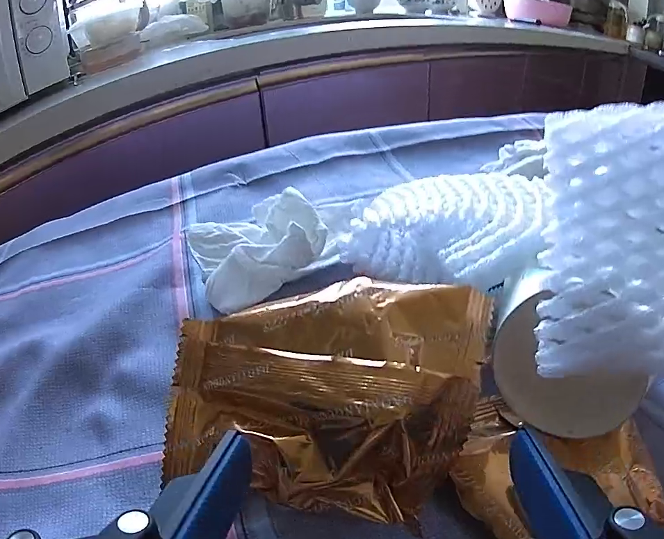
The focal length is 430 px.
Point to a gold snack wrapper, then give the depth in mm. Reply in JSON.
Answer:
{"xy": [327, 388], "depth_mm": 107}

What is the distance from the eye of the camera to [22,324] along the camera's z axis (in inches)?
7.93

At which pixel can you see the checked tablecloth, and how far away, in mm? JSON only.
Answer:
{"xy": [28, 374], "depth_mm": 169}

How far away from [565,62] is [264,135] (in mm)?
878

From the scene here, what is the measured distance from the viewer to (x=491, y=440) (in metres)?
0.12

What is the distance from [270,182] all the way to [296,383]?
220 millimetres

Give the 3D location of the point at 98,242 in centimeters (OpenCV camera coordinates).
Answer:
(-16.3, -2.3, 26.7)

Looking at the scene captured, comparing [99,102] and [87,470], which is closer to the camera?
[87,470]

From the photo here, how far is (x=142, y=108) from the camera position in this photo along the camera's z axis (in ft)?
1.64

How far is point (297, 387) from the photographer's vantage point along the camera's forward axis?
108 millimetres

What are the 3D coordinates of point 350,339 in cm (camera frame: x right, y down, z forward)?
(0.5, 1.9, 11.3)

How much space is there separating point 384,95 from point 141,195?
1.677 feet

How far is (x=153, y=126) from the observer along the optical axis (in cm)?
51.5

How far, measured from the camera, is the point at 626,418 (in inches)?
4.16

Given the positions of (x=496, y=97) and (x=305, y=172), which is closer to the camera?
(x=305, y=172)

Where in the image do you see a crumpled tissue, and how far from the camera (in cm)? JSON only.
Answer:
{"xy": [271, 249], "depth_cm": 20.2}

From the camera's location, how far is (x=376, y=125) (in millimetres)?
717

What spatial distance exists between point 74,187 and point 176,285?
39.2 centimetres

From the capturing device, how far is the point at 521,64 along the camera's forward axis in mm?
856

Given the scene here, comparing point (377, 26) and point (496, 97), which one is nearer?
point (377, 26)
